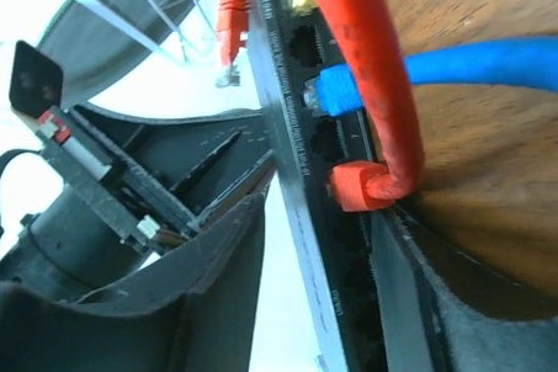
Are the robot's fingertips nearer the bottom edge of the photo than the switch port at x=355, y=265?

No.

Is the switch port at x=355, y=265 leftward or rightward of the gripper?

Right, I think.

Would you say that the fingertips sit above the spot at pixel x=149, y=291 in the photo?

Yes.

